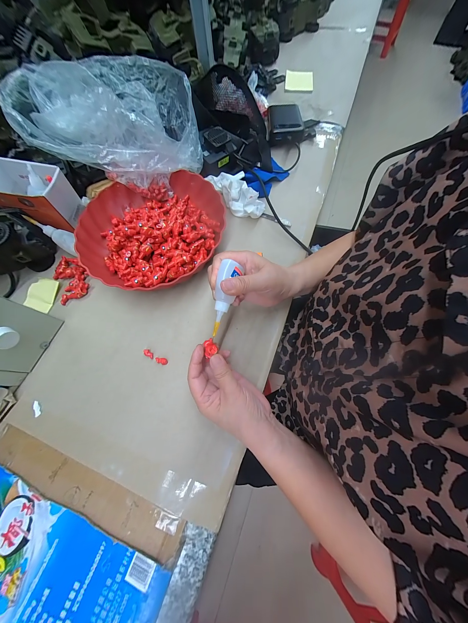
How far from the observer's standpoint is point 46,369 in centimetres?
30.4

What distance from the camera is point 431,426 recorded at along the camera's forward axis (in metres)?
0.121

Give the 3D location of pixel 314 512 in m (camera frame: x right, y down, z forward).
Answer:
(0.084, 0.210, 0.210)

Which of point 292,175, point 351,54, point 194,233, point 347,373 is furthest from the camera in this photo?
point 351,54

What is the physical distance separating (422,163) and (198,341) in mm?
327

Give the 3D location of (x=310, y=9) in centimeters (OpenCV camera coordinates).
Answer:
(26.5, -104.5, 69.8)

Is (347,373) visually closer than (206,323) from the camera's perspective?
Yes

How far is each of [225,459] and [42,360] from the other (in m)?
0.307

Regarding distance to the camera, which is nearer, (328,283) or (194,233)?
(328,283)

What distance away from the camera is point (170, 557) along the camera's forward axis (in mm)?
221

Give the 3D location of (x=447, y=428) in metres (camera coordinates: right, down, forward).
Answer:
(0.121, 0.067, 0.115)

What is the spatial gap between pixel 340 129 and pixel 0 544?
93.2 cm

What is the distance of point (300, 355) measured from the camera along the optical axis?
0.850ft

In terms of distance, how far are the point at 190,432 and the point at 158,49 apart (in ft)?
2.995

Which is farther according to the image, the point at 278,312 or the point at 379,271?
the point at 278,312

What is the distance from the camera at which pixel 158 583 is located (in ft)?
0.694

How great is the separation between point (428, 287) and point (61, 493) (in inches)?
17.22

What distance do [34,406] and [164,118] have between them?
554 mm

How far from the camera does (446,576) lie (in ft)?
0.384

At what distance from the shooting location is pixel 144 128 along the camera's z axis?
0.314 meters

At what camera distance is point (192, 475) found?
0.246 metres

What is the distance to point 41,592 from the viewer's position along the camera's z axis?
0.703ft

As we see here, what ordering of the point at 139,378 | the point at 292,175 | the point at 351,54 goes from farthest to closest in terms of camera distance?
1. the point at 351,54
2. the point at 292,175
3. the point at 139,378
